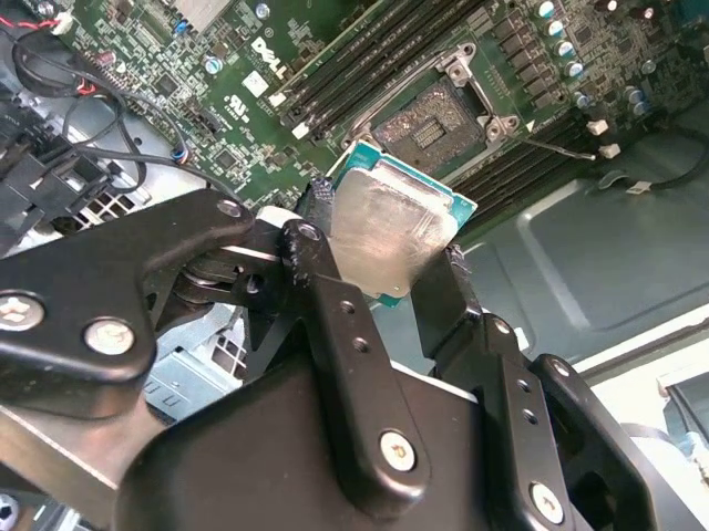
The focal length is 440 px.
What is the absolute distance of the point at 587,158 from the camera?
296 millimetres

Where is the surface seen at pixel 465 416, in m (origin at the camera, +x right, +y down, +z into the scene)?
(0.022, 0.030, 0.086)

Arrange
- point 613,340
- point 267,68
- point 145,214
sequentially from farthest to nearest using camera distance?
point 267,68
point 613,340
point 145,214

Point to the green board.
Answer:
(227,69)

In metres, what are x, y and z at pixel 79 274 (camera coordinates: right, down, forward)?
(-0.041, 0.002, 0.066)

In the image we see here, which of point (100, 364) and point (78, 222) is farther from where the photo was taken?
point (78, 222)

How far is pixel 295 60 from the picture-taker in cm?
27.0

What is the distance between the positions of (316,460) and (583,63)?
0.29 meters

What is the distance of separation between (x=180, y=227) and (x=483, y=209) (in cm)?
27.1

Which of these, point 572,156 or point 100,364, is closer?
point 100,364

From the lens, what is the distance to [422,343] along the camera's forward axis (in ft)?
0.45

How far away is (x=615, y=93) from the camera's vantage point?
0.28 metres

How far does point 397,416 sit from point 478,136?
0.26 metres

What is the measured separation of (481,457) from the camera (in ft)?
0.26

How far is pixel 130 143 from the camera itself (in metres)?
0.29

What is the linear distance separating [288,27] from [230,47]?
3.8cm

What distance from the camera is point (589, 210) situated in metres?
0.29

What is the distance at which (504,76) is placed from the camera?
10.69 inches
